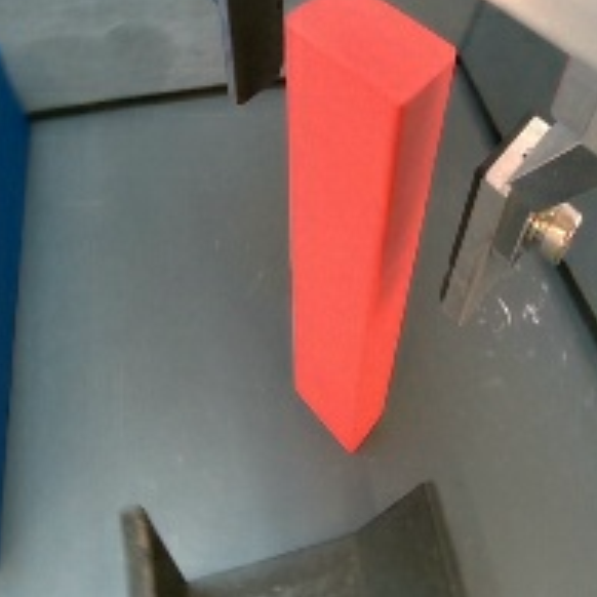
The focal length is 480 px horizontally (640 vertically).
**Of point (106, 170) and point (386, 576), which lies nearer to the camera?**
In this photo, of point (106, 170) and point (386, 576), the one closer to the camera is point (386, 576).

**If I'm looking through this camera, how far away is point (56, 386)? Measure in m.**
From the viewpoint of this photo, point (56, 386) is 0.248 meters away.

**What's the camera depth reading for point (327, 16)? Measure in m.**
The distance between the lens and point (327, 16) is 0.126 meters.

